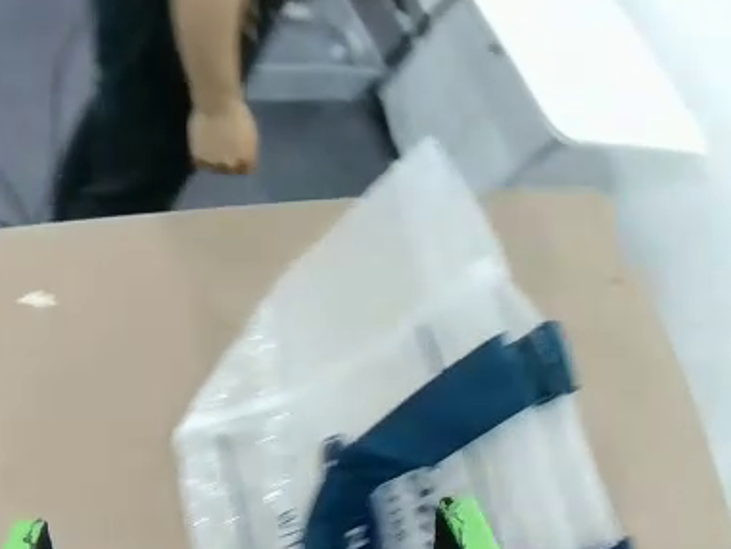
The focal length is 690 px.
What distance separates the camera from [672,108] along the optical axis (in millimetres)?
1268

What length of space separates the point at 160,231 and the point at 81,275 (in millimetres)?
83

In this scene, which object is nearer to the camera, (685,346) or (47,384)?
(47,384)

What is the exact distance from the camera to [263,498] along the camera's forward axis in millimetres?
495

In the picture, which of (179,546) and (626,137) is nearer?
(179,546)

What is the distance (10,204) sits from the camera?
1454 mm

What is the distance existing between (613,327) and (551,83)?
41.3 cm

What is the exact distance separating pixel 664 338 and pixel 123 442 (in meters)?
0.71

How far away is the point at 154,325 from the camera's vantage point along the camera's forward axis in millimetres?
522

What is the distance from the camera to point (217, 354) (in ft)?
1.76

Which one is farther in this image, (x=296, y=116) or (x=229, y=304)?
(x=296, y=116)

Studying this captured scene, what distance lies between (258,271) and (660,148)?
34.60 inches

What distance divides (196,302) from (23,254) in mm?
145

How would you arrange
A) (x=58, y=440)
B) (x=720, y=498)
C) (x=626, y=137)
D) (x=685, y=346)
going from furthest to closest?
1. (x=685, y=346)
2. (x=626, y=137)
3. (x=720, y=498)
4. (x=58, y=440)

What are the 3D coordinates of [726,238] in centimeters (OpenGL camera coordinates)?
(74.0, 9.1, -129.7)

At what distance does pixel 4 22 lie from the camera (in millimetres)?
1691

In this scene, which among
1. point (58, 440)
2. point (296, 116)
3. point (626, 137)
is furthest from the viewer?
point (296, 116)

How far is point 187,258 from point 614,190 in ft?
3.96

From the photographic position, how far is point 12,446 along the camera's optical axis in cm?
42.2

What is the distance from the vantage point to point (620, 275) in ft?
2.89

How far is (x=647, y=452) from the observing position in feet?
2.46

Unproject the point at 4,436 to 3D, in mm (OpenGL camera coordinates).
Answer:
(-249, -108, -423)

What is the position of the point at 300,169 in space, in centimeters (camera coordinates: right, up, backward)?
(-15.7, 26.1, -169.5)
